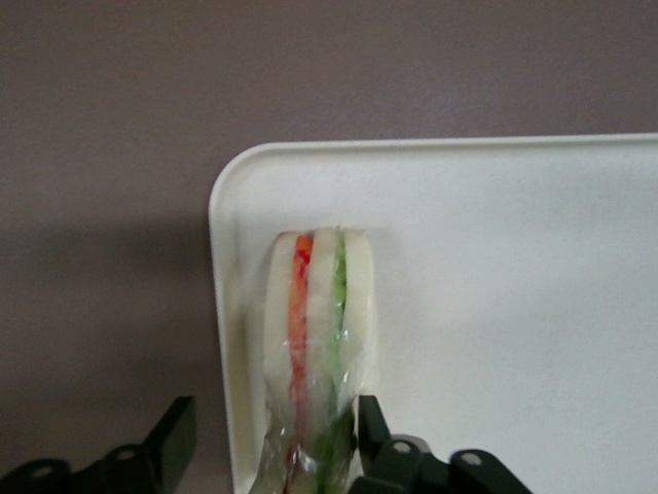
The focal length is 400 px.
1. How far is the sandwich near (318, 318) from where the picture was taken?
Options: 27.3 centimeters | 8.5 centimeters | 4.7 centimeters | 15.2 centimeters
15.2 centimeters
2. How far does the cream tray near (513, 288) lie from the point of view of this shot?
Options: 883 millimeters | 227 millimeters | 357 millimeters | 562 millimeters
227 millimeters
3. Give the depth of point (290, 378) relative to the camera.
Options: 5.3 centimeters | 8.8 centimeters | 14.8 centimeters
14.8 centimeters
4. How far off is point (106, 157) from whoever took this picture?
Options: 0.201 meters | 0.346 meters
0.201 meters
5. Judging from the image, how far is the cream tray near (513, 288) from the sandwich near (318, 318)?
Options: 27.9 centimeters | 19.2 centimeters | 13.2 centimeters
13.2 centimeters
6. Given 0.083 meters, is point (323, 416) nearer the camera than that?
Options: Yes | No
No
